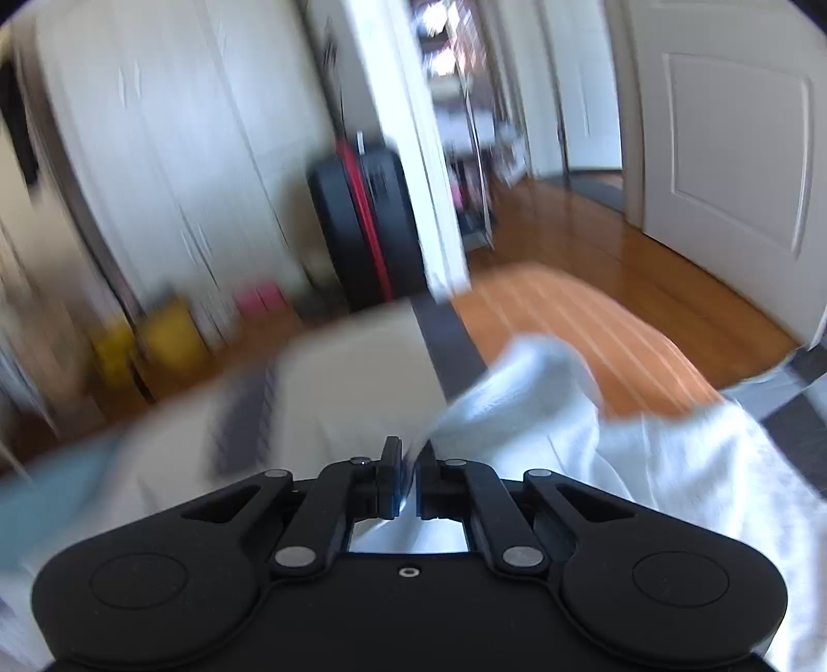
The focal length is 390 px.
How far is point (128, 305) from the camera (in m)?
1.321
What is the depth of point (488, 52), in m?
1.702
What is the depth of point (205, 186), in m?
1.267
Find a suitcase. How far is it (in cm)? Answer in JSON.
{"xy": [360, 194], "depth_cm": 76.2}
